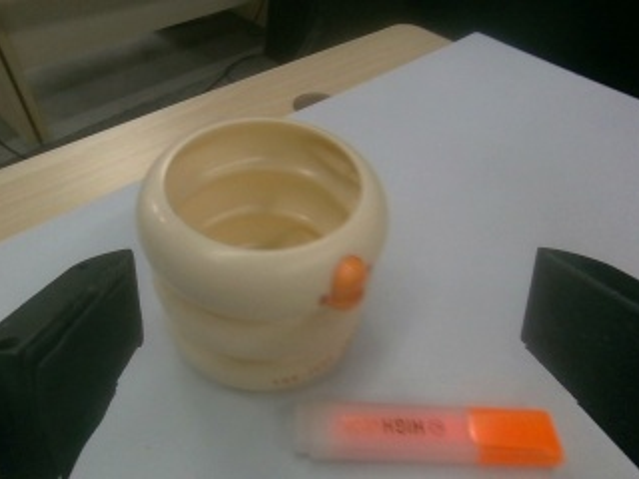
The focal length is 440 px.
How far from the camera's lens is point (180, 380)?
0.695 feet

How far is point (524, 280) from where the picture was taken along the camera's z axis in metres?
0.281

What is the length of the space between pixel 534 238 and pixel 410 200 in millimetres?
87

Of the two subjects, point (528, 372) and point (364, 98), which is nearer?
point (528, 372)

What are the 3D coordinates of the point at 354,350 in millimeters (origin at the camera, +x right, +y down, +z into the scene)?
(18, 60, 235)

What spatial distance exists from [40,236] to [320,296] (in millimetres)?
205

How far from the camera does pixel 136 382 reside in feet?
0.682

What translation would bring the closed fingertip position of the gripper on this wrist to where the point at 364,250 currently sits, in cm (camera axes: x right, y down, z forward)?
(1.4, -0.4, 4.6)

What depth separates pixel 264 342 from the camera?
6.83 inches

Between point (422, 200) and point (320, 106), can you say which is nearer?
point (422, 200)

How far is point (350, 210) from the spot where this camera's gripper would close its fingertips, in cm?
8.5

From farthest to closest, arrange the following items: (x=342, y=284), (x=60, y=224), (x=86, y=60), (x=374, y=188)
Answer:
(x=86, y=60) > (x=60, y=224) > (x=374, y=188) > (x=342, y=284)

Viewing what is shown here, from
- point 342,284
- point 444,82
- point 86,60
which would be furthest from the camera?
point 86,60

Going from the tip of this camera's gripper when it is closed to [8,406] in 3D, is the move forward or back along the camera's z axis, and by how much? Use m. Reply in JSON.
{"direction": "back", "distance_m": 0.058}

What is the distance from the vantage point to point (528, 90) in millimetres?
449

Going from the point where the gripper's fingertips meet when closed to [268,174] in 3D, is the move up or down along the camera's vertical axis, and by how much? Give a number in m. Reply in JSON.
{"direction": "up", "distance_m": 0.039}

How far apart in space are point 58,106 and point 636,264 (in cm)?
166.8

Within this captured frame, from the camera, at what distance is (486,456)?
7.73 inches

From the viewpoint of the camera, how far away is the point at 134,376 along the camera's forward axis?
21.0 centimetres

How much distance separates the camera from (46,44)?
1172 millimetres

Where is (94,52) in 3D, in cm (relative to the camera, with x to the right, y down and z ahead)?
(-90.8, -75.5, 168.4)

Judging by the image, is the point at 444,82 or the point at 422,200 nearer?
the point at 422,200

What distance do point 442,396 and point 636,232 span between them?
0.685 feet

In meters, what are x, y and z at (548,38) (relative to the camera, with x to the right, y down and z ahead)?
(0.301, -0.265, 0.591)

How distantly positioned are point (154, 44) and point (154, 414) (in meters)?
1.922

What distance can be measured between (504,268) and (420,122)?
0.163 metres

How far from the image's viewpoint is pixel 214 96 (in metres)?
0.424
